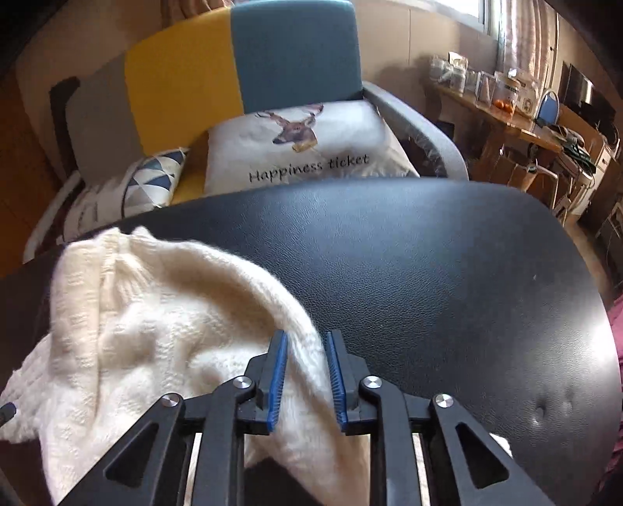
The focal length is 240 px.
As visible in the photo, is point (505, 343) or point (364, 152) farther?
point (364, 152)

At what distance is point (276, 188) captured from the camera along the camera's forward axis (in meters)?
0.282

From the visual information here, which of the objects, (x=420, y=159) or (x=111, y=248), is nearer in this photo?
(x=111, y=248)

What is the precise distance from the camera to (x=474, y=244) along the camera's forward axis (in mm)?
216

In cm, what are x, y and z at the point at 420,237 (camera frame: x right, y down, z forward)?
(11.6, -3.5, 22.5)

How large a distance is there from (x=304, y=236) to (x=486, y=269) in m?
0.194

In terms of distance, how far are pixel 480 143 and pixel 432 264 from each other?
1222 mm

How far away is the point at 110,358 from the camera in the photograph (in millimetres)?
132

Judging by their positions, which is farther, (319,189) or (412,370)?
(319,189)

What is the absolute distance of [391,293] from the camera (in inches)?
7.62

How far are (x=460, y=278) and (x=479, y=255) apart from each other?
1.84 inches

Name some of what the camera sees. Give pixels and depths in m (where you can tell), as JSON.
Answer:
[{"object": "yellow panel", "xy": [183, 90], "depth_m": 0.501}, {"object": "blue panel", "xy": [296, 55]}, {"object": "sweater", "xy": [129, 327], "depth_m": 0.141}, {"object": "cluttered wooden desk", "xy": [518, 117]}, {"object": "triangle-pattern cushion", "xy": [152, 183], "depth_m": 0.511}, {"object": "deer cushion", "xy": [304, 148], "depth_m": 0.499}]

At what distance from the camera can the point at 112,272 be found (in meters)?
0.166

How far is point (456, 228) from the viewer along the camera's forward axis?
230 mm

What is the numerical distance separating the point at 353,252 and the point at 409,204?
101mm

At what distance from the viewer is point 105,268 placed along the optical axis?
165 millimetres

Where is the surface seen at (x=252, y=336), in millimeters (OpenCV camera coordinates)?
(-34, 40, 141)

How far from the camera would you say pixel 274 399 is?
0.073 meters
